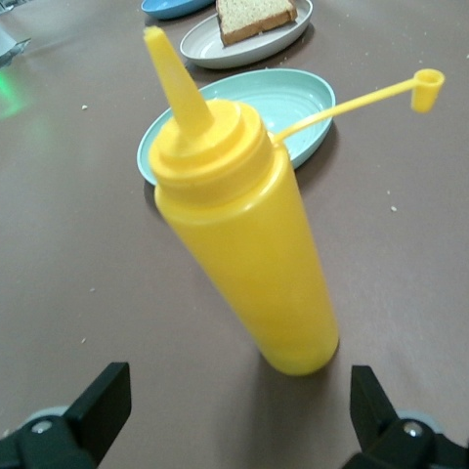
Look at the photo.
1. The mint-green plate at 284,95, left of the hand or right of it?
right
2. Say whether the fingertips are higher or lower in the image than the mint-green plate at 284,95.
lower
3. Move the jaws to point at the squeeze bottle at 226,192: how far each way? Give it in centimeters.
left by 0.2 / up by 7.8
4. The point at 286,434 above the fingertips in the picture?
no
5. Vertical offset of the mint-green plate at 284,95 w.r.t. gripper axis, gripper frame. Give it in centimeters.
up by 18.2
